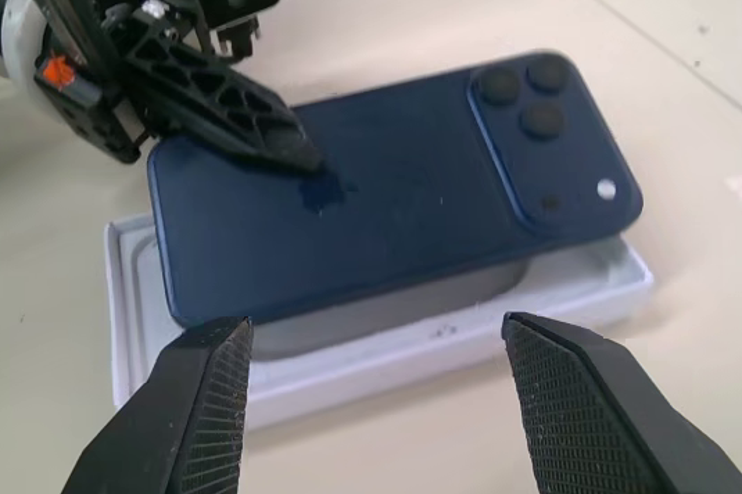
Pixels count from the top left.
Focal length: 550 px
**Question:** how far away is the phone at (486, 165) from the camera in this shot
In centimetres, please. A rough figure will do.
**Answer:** That's 19 cm.

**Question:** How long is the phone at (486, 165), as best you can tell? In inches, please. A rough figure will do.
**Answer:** It's about 6 in long.

